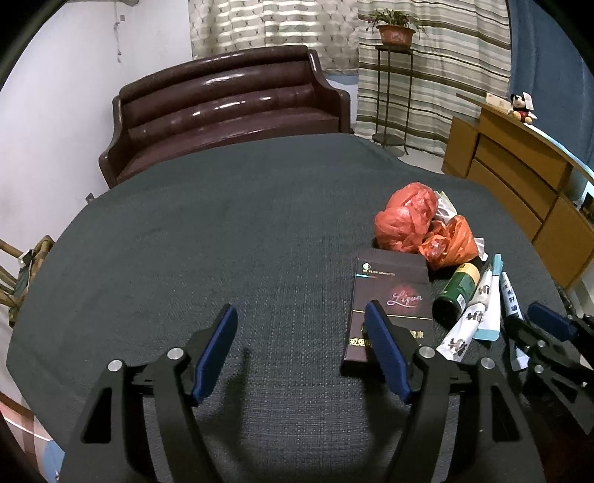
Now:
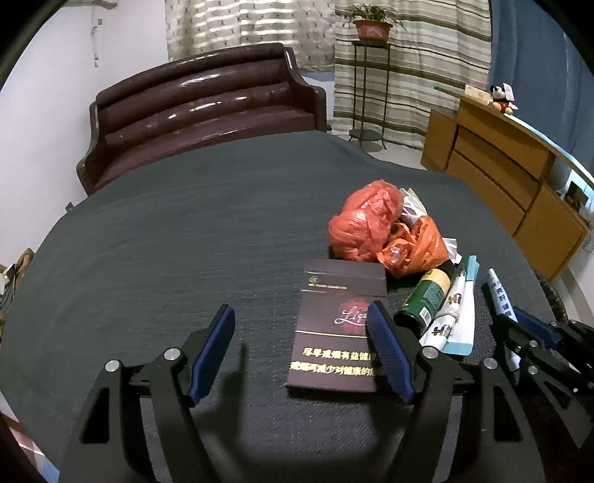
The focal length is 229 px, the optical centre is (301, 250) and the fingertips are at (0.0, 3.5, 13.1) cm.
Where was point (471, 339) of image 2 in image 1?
[497, 326]
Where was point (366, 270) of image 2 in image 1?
[410, 260]
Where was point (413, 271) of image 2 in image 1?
[449, 264]
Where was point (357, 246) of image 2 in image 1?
[401, 239]
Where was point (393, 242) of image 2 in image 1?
[432, 237]
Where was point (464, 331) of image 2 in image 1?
[491, 318]
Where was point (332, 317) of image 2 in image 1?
[385, 299]
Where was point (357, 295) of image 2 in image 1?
[404, 281]
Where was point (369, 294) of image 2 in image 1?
[414, 280]
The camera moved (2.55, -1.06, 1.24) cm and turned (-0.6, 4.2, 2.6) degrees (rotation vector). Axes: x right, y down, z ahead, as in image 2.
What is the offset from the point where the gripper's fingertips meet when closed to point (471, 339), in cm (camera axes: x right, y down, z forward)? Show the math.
Match in image 1: (497, 326)
Lens distortion: significant, but it mostly cancels in the depth
Without the rotation = (497, 326) rotated by (0.6, -4.2, -2.6) degrees = (472, 311)
Disparity in y = 311 - 339 = -28 px
Pixels from centre = 311 - 250 = 61 px
Depth = (focal length · move down - pixels from centre · move ahead) / disparity = (229 · (-1.06) - 61 · 1.24) / (-28) = (-242.74 - 75.64) / (-28) = -318.38 / (-28) = 11.4 cm
Right of the camera ≈ 11.6 cm
Down from the camera ≈ 6.1 cm
Offset = (right, down, depth) - fingertips = (11.6, 6.1, 11.4) - (0.0, 3.5, 13.1) = (11.6, 2.6, -1.7) cm
Between the fingers? no
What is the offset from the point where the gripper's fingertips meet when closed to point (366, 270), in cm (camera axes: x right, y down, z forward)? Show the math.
Match in image 1: (410, 260)
Lens distortion: too large to triangulate
Depth ≈ 14.5 cm
Right of the camera ≈ 4.3 cm
Down from the camera ≈ 1.3 cm
Offset = (right, down, depth) - fingertips = (4.3, 1.3, 14.5) - (0.0, 3.5, 13.1) = (4.3, -2.2, 1.4) cm
Between the fingers? no
